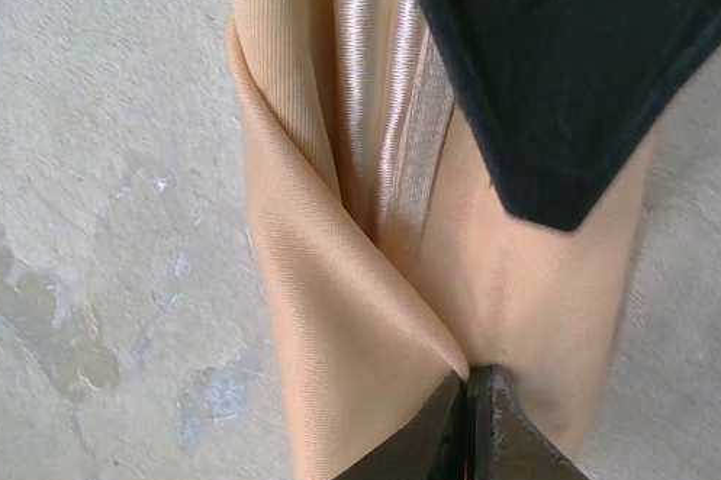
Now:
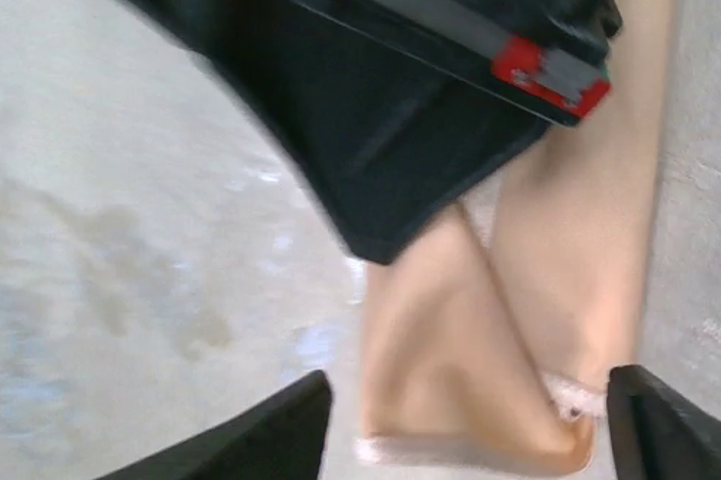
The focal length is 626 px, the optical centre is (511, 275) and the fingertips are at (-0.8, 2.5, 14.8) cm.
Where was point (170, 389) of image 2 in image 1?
[51, 432]
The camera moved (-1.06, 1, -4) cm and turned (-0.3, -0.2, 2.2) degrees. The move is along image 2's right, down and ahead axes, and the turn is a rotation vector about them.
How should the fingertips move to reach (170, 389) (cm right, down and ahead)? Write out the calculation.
In image 1: (51, 432)
Lens distortion: small
Without the rotation = (51, 432) rotated by (0.3, 0.2, -2.2) degrees = (61, 446)
Parallax in x = 61 − 170 = -109 px
Pixels from centre = 61 − 511 = -450 px
Depth = (focal length × move right − pixels from centre × move ahead) / parallax = (626 × (-1.06) − (-450) × (-4)) / (-109) = (-663.56 − 1800) / (-109) = -2463.56 / (-109) = 22.6 cm
Right of the camera = (x − centre x) × depth / focal length = (170 − 511) × 22.6 / 626 = -12.3 cm
Down from the camera = (y − centre y) × depth / focal length = (389 − 275) × 22.6 / 626 = 4.1 cm
From the fingertips = (right, down, depth) − fingertips = (-12.3, 4.1, 22.6) − (-0.8, 2.5, 14.8) = (-11.5, 1.6, 7.8) cm
Would closing now pinch that exact spot? no
